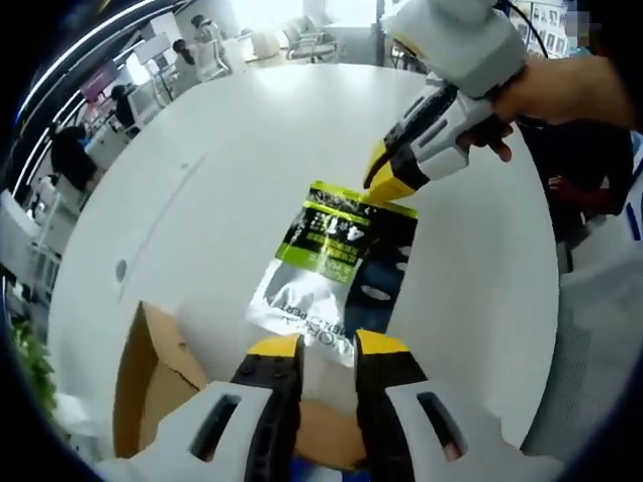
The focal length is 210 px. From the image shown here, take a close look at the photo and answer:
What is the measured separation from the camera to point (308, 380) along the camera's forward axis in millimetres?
150

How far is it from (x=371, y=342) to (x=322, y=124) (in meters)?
0.31

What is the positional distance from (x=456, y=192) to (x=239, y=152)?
12.25 inches

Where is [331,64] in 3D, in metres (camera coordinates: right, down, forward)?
(0.022, -0.506, 0.457)

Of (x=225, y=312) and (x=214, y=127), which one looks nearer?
(x=225, y=312)

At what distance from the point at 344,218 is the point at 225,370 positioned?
191 mm

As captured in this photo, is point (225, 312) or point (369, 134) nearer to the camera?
point (225, 312)

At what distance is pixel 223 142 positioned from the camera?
318 millimetres

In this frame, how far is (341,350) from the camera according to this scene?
159 mm

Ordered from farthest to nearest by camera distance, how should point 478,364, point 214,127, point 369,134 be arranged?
point 214,127 > point 369,134 > point 478,364

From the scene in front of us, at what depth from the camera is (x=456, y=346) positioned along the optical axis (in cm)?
14.3

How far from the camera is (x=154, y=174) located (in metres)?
0.33

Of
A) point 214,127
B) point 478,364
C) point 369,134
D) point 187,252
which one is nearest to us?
point 478,364

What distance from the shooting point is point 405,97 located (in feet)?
1.06

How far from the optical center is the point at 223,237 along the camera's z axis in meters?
0.23

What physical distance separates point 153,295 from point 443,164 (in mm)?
327

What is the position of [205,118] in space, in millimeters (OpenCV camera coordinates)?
(-279, -289, 394)

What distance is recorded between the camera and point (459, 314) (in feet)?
0.51

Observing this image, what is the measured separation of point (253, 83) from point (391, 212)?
55.1cm

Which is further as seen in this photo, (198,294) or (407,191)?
(198,294)

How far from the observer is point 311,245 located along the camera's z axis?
206mm

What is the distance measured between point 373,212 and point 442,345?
0.14m

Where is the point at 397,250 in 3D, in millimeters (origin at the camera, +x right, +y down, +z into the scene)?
(72, 9, 192)
